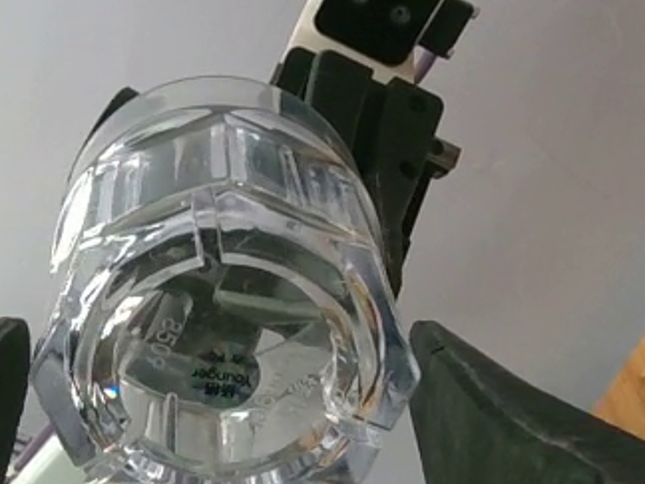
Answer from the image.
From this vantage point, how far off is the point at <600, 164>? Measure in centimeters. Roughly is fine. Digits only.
71
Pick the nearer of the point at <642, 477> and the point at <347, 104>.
point at <642, 477>
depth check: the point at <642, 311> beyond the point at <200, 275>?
Yes.
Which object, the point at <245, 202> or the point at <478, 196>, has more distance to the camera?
point at <478, 196>
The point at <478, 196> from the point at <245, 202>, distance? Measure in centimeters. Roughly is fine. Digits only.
62
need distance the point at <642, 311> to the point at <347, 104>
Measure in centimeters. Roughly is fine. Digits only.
59
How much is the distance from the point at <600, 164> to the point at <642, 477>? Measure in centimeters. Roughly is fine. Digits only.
68
